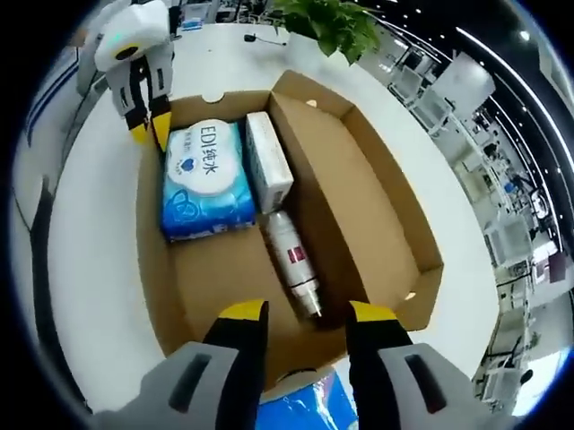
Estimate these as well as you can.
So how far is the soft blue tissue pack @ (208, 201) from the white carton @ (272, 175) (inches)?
2.6 inches
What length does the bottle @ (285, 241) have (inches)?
4.7 inches
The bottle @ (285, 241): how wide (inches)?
1.1 inches
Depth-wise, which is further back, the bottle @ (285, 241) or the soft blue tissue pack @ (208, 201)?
The bottle
